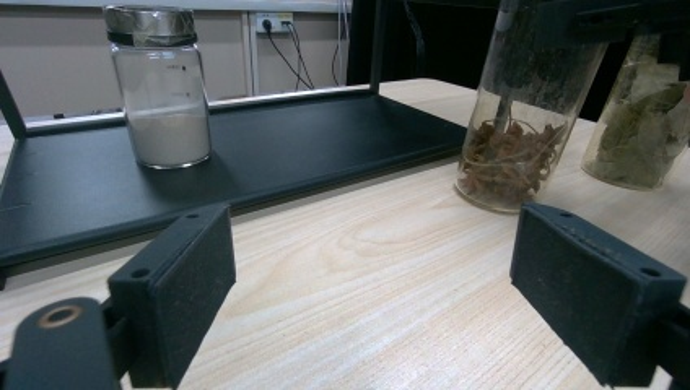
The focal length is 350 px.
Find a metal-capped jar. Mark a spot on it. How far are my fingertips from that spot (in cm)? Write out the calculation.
Where the fingertips would meet: pixel (374, 218), depth ≈ 11.4 cm
Metal-capped jar: pixel (161, 90), depth ≈ 23.5 cm
Ahead = object depth - fingertip depth = 23.5 - 11.4 = 12.1 cm
Right of the fingertips ≈ -13.2 cm
Down from the fingertips ≈ -7.8 cm
Total distance = sqrt(ahead^2 + right^2 + down^2) = sqrt(12.1^2 + (-13.2)^2 + (-7.8)^2) = 19.5 cm
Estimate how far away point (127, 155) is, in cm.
28.0
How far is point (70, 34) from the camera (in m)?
1.195
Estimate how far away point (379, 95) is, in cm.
53.6
